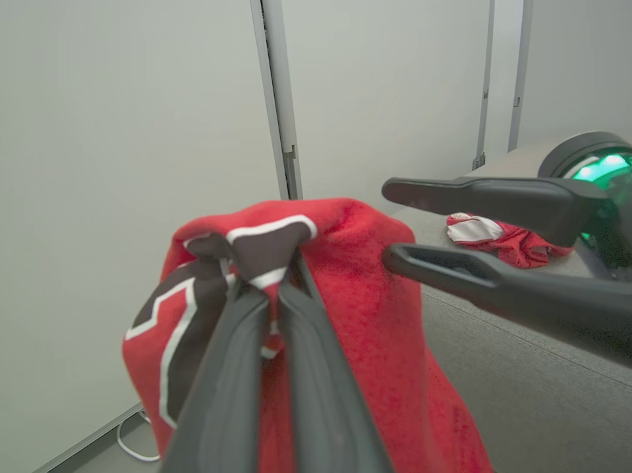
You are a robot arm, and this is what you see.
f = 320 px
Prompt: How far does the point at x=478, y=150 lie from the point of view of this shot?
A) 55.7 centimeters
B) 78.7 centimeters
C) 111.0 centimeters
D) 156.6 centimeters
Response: D)

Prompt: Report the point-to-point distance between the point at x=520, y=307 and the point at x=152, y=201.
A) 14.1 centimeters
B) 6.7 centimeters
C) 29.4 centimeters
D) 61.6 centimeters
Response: D)

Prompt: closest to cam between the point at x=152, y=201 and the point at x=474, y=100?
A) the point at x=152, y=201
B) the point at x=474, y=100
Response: A)

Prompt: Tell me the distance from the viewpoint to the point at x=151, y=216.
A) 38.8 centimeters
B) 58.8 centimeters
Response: B)

